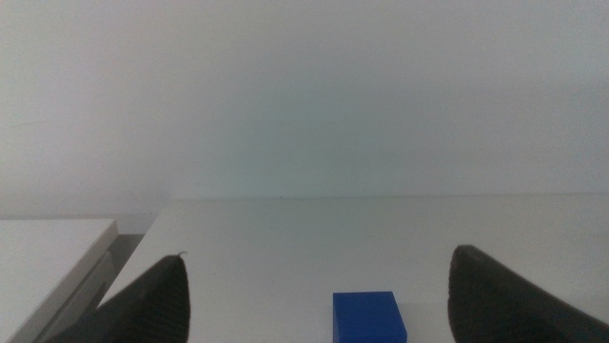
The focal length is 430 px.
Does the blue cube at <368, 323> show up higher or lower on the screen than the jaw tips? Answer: lower
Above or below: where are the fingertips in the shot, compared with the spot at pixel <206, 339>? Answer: above
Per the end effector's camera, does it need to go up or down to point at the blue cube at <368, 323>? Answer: down
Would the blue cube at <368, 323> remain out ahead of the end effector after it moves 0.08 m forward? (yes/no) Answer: yes
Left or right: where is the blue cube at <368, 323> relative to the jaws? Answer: right
